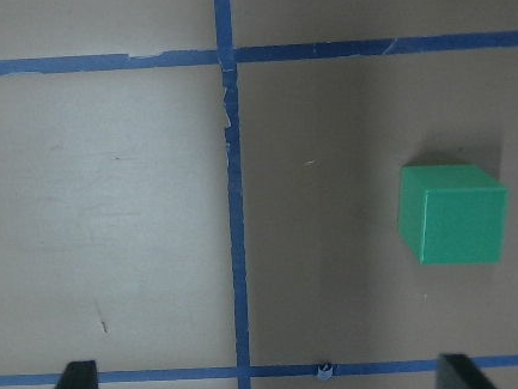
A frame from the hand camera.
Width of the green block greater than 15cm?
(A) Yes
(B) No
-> B
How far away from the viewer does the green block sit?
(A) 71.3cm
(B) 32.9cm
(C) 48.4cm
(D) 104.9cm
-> B
